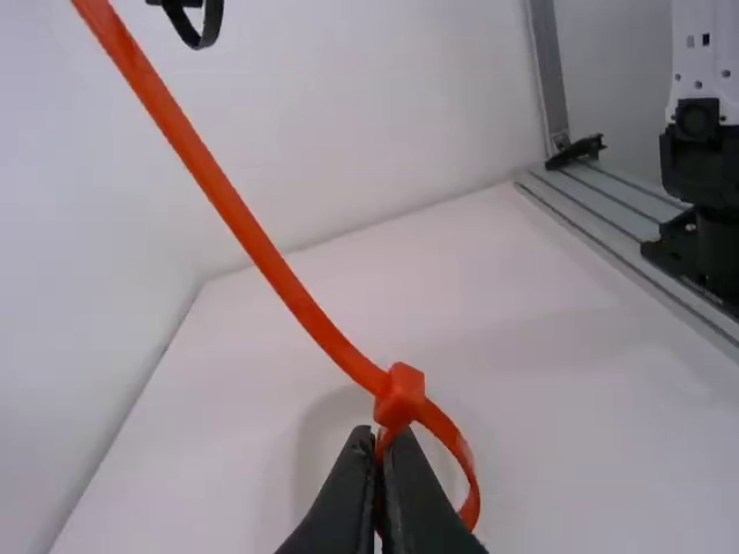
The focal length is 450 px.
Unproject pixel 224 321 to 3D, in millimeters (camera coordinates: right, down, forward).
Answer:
(-265, 68, 769)

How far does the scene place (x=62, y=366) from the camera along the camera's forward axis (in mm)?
556

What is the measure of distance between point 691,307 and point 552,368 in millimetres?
143

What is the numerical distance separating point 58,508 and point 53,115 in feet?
1.868

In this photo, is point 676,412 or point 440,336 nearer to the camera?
point 676,412

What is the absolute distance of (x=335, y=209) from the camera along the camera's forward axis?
3.030 feet

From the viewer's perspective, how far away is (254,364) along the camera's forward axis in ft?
2.037

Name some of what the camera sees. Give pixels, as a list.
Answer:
- strap (221, 185)

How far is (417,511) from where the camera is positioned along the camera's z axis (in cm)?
5.9

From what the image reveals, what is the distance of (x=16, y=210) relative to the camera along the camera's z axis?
56.7cm

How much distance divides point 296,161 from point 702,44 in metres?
0.687

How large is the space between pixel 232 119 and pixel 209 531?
68.7 cm

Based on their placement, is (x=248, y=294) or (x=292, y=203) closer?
(x=248, y=294)

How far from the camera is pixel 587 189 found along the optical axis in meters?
0.683

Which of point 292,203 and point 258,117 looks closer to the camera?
point 258,117

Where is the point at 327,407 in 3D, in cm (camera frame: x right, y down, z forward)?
(-5.6, 13.5, 48.1)

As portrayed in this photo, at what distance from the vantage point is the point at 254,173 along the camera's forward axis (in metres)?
0.880

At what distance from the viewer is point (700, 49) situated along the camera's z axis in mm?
308
